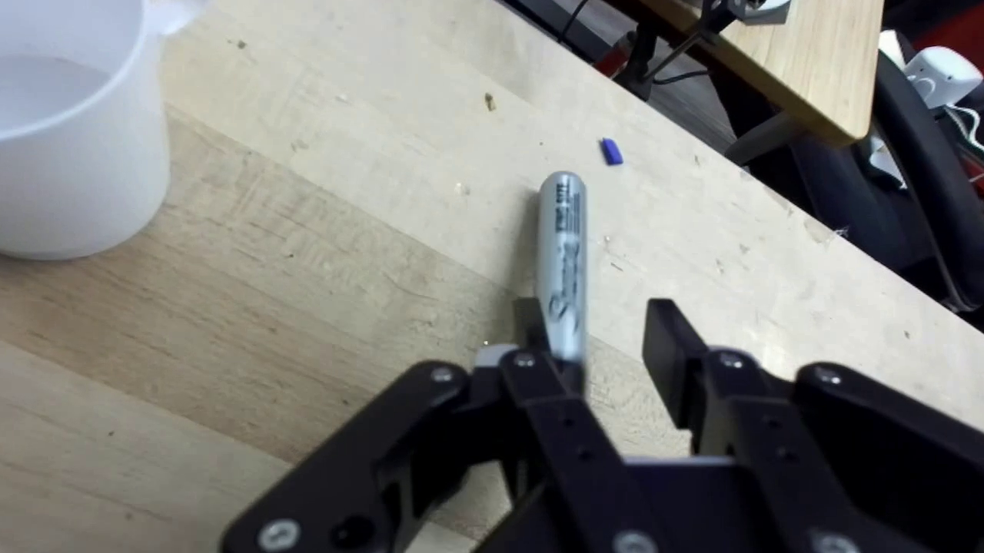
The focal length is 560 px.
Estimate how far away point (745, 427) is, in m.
0.10
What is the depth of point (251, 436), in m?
0.18
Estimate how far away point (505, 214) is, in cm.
24.6
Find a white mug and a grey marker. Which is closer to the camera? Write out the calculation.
White mug: at (83, 131), depth ~ 11.7 cm
Grey marker: at (562, 244), depth ~ 22.9 cm
Compare the depths: 11.7 < 22.9
Answer: white mug
